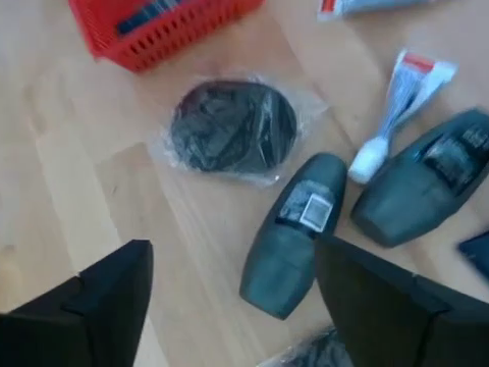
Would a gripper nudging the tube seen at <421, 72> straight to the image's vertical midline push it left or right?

Left.

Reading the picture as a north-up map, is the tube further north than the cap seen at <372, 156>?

Yes.

